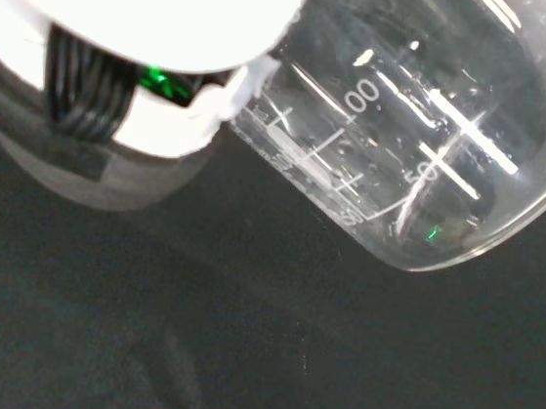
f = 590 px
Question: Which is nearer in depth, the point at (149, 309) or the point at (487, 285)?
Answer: the point at (149, 309)

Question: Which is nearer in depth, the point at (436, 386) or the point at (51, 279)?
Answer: the point at (51, 279)

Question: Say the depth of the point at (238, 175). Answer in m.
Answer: 0.280 m

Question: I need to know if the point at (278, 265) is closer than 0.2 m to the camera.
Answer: nope

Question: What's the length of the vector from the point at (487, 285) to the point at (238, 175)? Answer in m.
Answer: 0.141 m

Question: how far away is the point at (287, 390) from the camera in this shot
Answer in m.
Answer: 0.274 m

